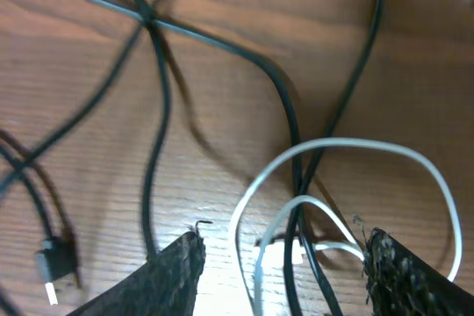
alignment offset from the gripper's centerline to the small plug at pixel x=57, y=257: Left 12 centimeters; down 5 centimeters.
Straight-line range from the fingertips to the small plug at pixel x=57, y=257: 14 centimeters.
